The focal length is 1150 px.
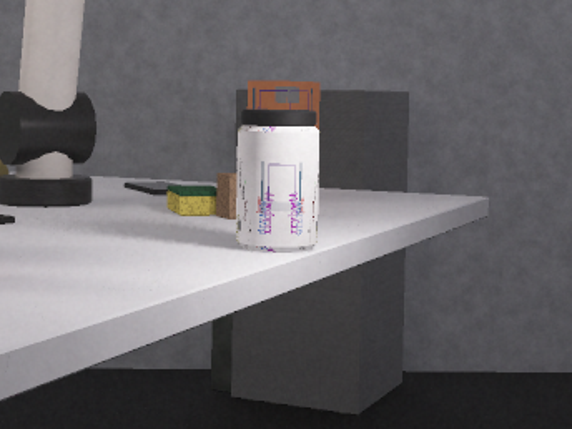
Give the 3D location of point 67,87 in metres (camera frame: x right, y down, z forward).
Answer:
(-0.280, -0.163, 1.452)

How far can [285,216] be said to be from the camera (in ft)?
3.490

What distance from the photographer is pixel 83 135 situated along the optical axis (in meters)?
1.471

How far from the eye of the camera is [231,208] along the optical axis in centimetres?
134.4

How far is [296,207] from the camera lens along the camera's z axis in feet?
3.500

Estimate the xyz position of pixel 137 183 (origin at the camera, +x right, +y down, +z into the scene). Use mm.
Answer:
(-228, -47, 1746)

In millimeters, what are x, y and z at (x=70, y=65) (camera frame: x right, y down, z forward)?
(-275, -190, 1447)

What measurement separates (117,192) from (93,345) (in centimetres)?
97.1

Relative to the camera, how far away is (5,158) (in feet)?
4.802

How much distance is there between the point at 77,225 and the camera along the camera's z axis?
125.4 centimetres

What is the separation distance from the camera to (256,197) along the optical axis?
1.066 metres

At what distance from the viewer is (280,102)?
1590 millimetres

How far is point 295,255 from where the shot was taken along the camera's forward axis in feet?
3.468
